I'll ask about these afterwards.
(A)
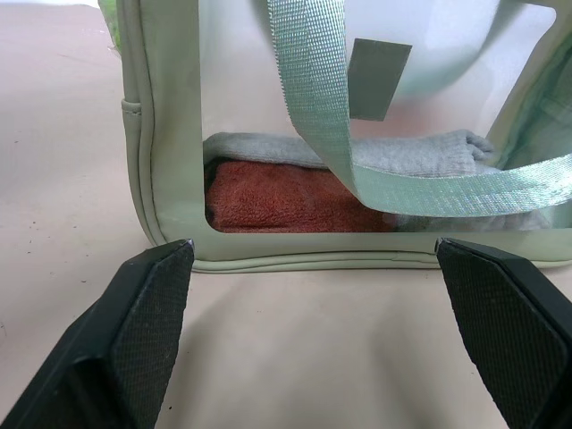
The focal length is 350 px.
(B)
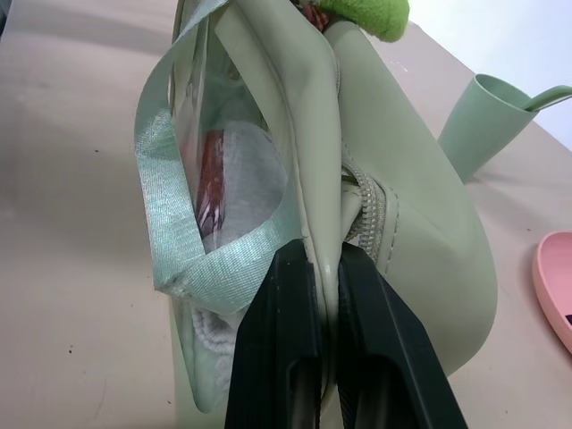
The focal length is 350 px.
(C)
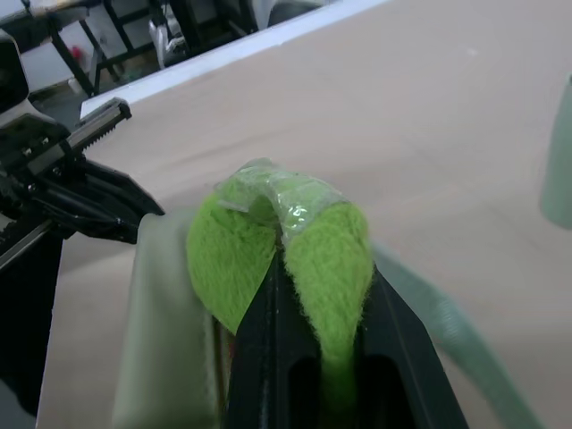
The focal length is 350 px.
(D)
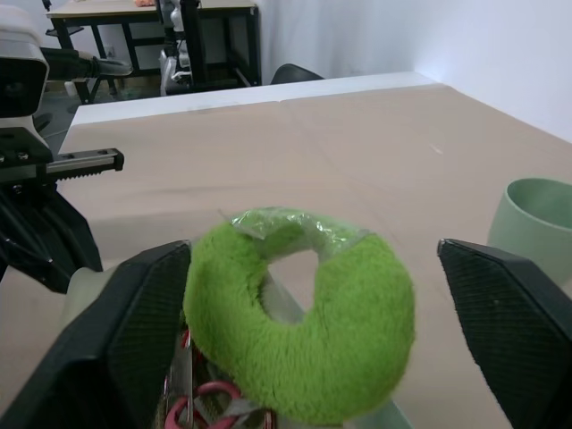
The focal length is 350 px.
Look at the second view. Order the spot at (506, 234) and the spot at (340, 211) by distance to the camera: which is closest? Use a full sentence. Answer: Of the spot at (506, 234) and the spot at (340, 211), the camera is closer to the spot at (340, 211).
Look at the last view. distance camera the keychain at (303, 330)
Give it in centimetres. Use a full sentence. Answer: The camera is separated from the keychain at (303, 330) by 9.6 centimetres.
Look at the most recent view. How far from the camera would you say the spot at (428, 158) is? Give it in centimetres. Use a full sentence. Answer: The camera sees the spot at (428, 158) at a depth of 50.6 centimetres.
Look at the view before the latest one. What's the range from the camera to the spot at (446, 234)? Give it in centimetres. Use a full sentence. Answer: The range from the camera to the spot at (446, 234) is 27.8 centimetres.
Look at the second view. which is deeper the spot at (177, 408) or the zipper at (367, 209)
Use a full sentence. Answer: Of the spot at (177, 408) and the zipper at (367, 209), the one farther from the camera is the spot at (177, 408).
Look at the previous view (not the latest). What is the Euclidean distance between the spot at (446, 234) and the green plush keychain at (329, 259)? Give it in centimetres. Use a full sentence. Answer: The segment joining the spot at (446, 234) and the green plush keychain at (329, 259) has a length of 24.6 centimetres.
